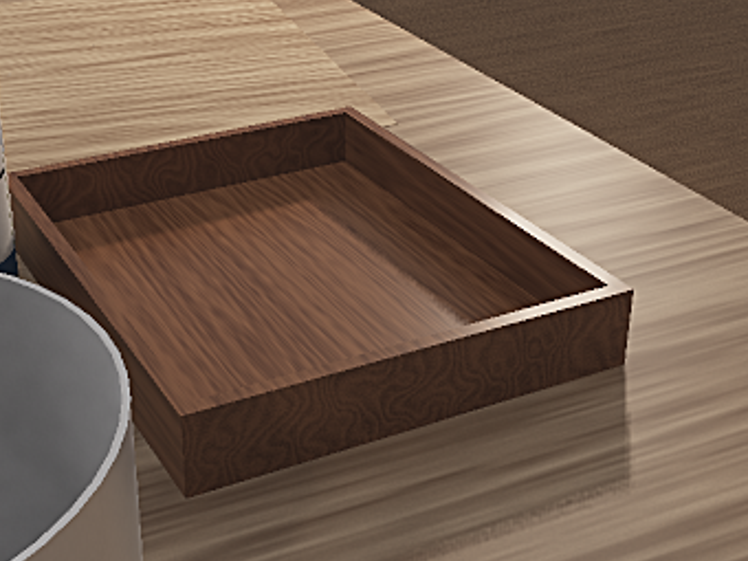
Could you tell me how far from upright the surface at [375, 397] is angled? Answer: Approximately 0 deg
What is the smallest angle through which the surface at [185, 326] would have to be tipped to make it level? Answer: Approximately 0 deg
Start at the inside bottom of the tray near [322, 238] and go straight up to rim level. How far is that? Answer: Approximately 18 mm
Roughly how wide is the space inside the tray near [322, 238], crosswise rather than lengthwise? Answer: Approximately 117 mm
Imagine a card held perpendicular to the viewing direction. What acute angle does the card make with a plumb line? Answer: Approximately 28 deg
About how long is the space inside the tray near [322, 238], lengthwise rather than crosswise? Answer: Approximately 142 mm
